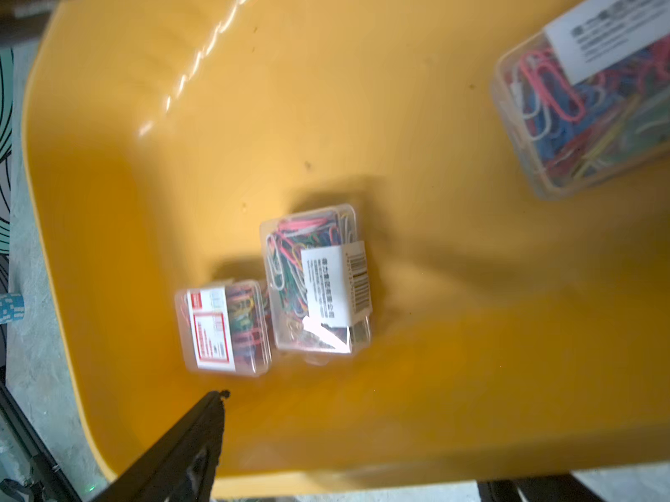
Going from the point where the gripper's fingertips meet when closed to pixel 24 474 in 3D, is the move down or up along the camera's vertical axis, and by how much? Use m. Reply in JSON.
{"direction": "down", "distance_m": 0.246}

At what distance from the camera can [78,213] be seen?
18.1 cm

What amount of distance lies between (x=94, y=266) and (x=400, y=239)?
189 mm

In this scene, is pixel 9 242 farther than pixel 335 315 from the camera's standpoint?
Yes

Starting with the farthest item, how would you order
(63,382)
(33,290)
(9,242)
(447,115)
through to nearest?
1. (9,242)
2. (33,290)
3. (63,382)
4. (447,115)

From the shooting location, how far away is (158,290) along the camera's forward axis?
0.199m

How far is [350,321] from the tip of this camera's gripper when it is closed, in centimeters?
4.4

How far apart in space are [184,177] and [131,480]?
0.594ft

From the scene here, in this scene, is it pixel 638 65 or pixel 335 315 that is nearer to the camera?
pixel 638 65

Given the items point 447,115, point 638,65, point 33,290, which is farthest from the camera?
point 33,290

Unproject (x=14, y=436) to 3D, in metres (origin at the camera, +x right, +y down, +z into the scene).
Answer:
(-0.484, 0.260, 0.435)

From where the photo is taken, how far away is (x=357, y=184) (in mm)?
145

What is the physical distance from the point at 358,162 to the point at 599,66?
9.1cm

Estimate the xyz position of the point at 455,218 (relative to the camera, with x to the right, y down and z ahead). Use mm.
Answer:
(54, -14, 127)

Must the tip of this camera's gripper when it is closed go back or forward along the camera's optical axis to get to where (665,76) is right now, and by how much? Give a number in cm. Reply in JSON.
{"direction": "back", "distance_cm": 1.7}

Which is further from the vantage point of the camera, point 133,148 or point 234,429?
point 133,148

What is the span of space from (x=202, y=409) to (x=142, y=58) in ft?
0.664

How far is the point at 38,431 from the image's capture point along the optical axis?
0.400m

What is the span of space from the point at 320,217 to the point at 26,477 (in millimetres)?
594

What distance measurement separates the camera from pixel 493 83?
11.4 cm

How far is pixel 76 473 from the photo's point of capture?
35.3 centimetres

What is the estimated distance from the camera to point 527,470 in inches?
2.59

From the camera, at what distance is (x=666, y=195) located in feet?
0.317

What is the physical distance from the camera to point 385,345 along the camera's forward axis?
145 millimetres

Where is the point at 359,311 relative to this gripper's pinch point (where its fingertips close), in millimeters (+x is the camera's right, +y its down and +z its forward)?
(10, -22, 44)

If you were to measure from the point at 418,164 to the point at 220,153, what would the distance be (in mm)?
129

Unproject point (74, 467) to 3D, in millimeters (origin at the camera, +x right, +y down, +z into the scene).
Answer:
(-322, 249, 355)
